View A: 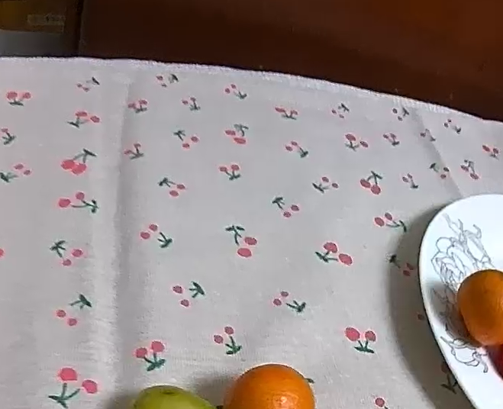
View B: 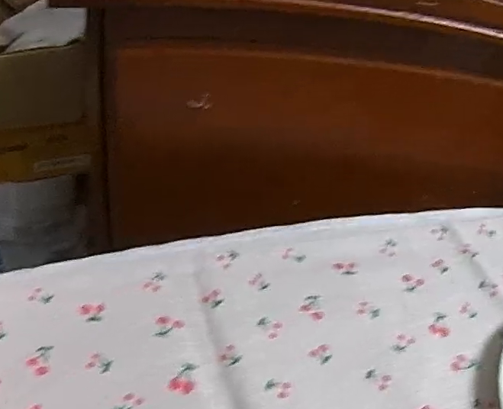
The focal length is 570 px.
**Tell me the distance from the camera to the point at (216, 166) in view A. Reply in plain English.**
Along the camera's viewing axis, the point at (216, 166) in view A is 11.3 inches out.

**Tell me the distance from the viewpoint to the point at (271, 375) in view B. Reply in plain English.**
Looking through the camera, the point at (271, 375) in view B is about 11.1 inches away.

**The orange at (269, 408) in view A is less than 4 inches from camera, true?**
No.

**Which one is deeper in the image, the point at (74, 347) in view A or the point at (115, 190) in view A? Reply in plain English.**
Out of the point at (115, 190) in view A and the point at (74, 347) in view A, the one further from the camera is the point at (115, 190) in view A.

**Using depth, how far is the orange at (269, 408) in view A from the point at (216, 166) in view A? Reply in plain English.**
distance from the orange at (269, 408) in view A to the point at (216, 166) in view A is roughly 5.8 inches

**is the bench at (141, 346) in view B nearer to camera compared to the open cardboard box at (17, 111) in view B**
Yes.

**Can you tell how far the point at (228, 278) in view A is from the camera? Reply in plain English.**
Judging by eye, the point at (228, 278) in view A is 9.2 inches from the camera.

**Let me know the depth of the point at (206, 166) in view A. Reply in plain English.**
From where the picture was taken, the point at (206, 166) in view A is about 11.3 inches away.

